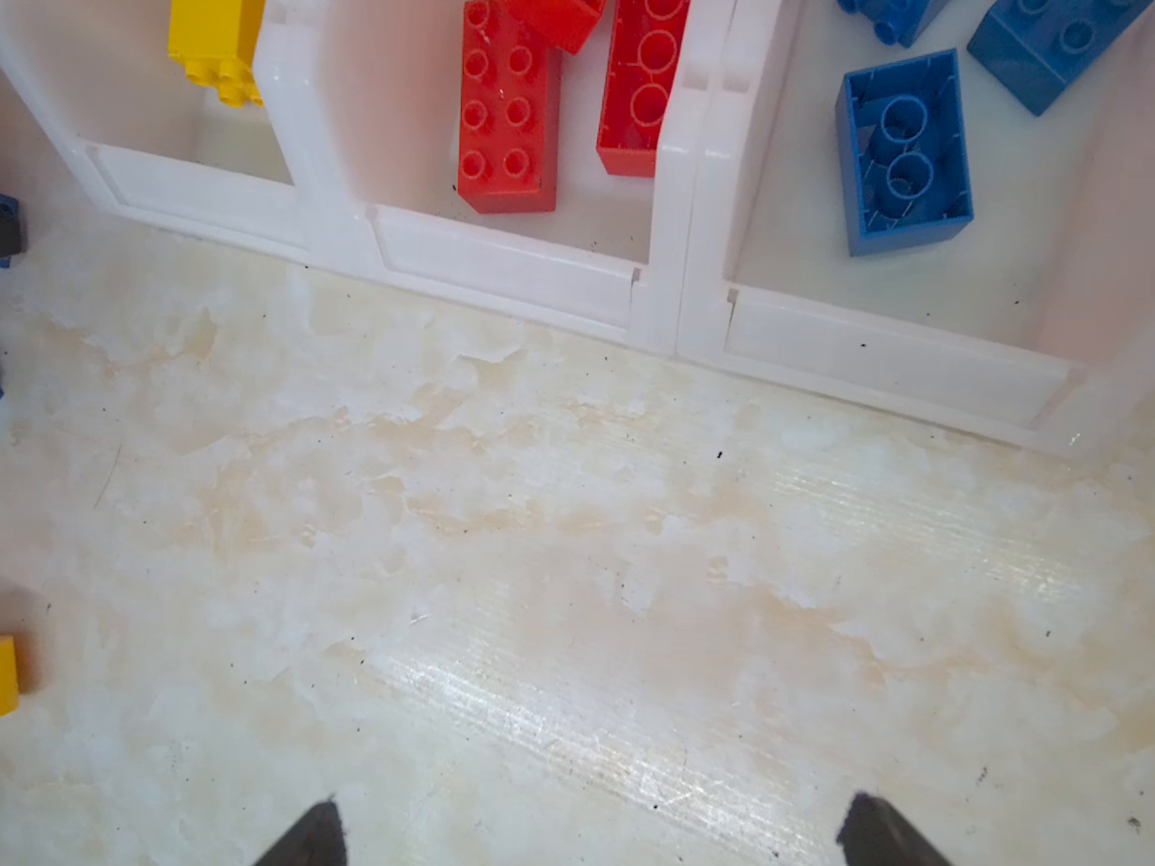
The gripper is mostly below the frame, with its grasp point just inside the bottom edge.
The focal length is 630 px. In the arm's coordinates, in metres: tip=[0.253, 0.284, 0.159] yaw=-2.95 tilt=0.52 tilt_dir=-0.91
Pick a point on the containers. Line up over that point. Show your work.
Containers: pixel (514, 264)
Going straight down, the gripper lands at: (682, 620)
Error right in the image ≈ -0.049 m
Error up in the image ≈ 0.114 m
Image right, in the arm's axes = (cos(yaw), sin(yaw)) = (cos(-2.95), sin(-2.95)) = (-0.982, -0.190)
Image up, in the arm's axes = (-sin(yaw), cos(yaw)) = (0.190, -0.982)
Move = error right × image right + error up × image up = -0.049 × (-0.982, -0.190) + 0.114 × (0.190, -0.982) = (0.070, -0.103) m
Target = tip + move = (0.253, 0.284) + (0.070, -0.103) = (0.323, 0.181) m
Distance to move = √(0.070² + (-0.103)²) = 0.125 m
Lined up before the move (within 0.02 m)? 0.125 ≥ 0.02, so no
